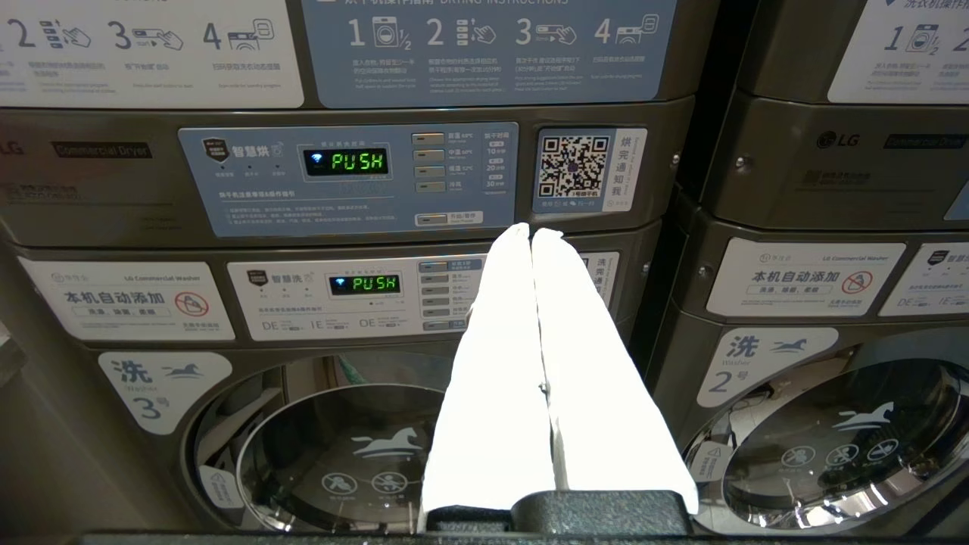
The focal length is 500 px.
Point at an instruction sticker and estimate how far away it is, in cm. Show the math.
Position in the image: (119, 301)
Edge pixels: (45, 298), (222, 303)
Apparent span = √((222 − 45)² + (303 − 298)²) = 177 px
True span ≈ 19.4 cm
Depth = focal length × true span / apparent span = 500 × 19.4 / 177 = 54.8 cm
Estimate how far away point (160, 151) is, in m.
0.416
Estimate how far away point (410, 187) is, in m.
0.449
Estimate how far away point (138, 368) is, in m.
0.589
